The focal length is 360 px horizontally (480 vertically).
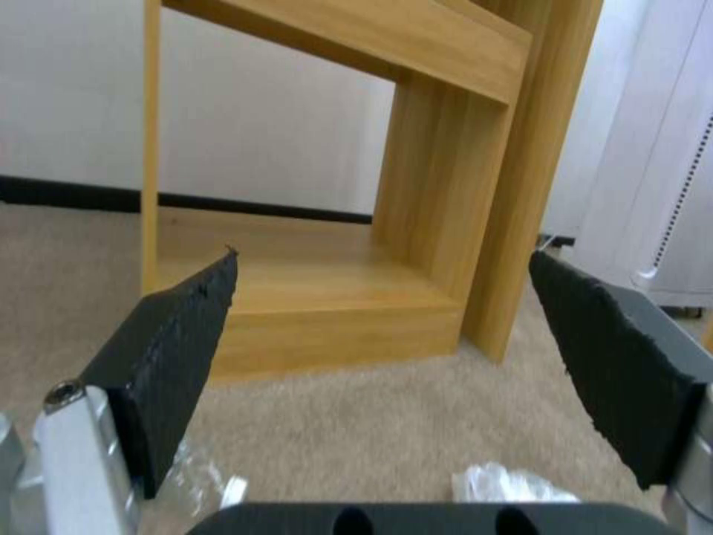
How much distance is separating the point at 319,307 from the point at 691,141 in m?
1.164

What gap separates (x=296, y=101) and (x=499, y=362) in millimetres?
801

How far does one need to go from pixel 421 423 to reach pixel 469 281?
0.251 meters

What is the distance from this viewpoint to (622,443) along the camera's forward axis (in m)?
0.089

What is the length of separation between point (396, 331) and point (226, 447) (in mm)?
327

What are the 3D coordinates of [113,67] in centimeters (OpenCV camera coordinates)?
(-59.4, -36.4, 88.5)

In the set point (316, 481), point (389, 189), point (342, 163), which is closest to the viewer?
point (316, 481)

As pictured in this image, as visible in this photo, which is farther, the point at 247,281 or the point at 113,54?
the point at 113,54

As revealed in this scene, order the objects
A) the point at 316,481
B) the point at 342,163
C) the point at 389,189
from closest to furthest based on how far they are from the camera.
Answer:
1. the point at 316,481
2. the point at 389,189
3. the point at 342,163

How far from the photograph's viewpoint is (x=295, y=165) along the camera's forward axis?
3.854ft

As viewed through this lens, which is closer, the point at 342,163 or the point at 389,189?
the point at 389,189

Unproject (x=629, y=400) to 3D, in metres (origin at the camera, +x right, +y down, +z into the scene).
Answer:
(0.065, 0.024, 0.086)

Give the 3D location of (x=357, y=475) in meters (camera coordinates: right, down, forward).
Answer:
(0.002, 0.206, 0.476)

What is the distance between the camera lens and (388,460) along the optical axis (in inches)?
19.93

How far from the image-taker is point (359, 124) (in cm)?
122.6

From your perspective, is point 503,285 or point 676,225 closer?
point 503,285

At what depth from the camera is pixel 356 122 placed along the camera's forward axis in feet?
3.996

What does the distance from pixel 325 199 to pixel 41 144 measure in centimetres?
75.8

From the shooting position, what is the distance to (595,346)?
0.097m

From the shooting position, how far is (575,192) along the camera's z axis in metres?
1.760

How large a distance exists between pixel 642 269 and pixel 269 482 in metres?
1.263

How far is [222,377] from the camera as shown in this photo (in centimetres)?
54.4

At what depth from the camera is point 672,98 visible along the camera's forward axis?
108.2cm
